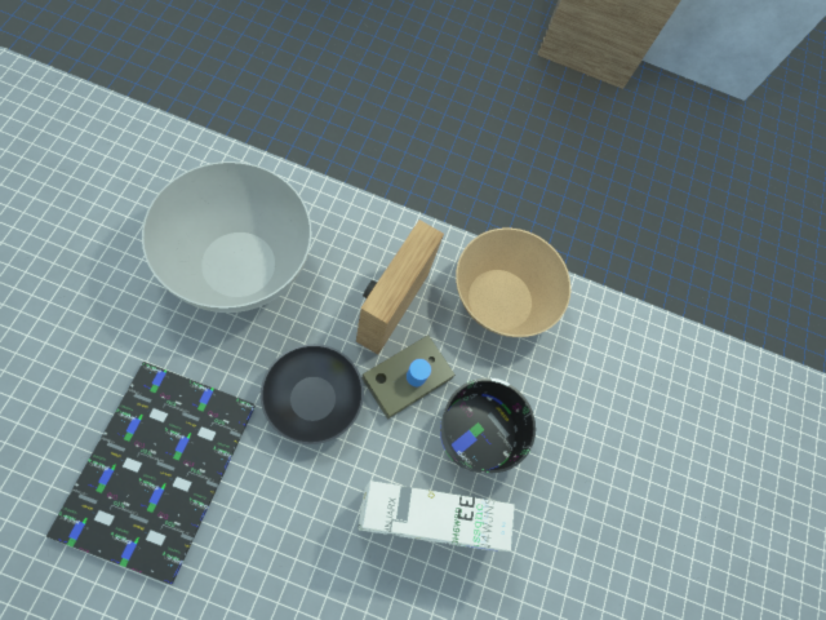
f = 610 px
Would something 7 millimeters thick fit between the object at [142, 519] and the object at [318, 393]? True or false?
True

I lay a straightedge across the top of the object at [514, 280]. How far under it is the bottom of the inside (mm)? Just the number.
59

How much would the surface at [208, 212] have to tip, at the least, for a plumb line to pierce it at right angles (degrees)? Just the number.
54

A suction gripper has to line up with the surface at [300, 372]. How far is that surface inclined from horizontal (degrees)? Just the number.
32

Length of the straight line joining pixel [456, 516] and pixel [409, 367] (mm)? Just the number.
165

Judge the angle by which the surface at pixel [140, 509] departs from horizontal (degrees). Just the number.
0

